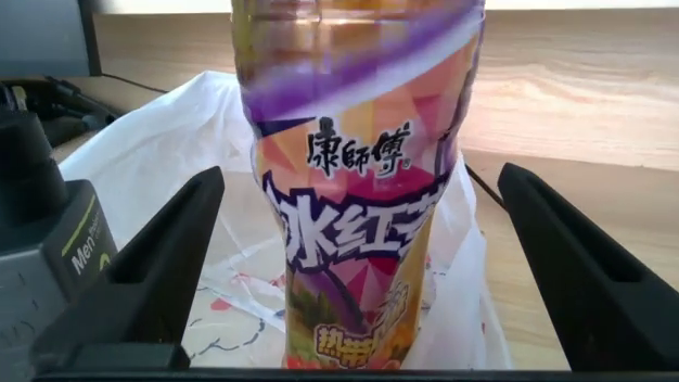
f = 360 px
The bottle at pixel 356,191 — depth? 7.8 cm
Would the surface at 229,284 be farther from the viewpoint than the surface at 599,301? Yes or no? yes
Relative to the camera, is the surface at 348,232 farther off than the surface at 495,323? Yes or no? no
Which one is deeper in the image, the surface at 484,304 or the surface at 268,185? the surface at 484,304
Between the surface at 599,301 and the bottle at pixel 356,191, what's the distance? 5.7 cm
